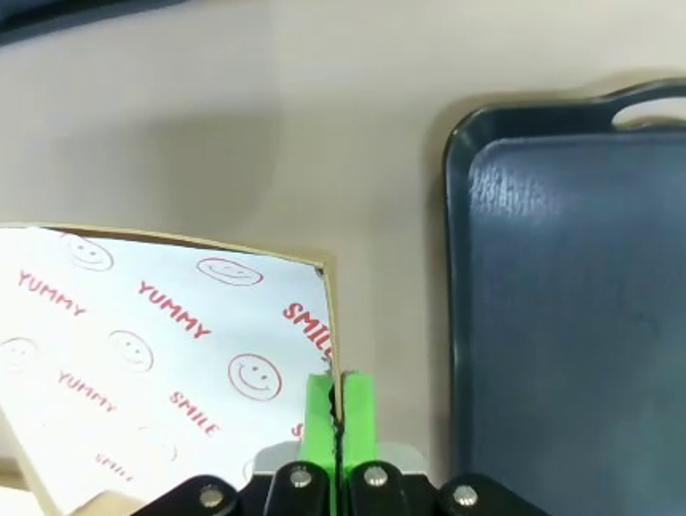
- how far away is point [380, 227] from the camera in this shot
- Somewhere near 12.1 inches.
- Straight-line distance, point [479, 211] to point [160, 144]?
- Around 6.9 inches.
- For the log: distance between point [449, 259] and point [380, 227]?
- The distance is about 1.6 inches.
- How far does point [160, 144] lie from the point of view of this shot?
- The depth is 11.5 inches.
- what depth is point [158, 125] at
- That's 11.4 inches.
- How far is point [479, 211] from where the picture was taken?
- Around 12.1 inches.
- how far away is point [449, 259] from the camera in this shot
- Point [449, 259] sits about 11.8 inches away.
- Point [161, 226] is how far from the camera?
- About 11.9 inches.
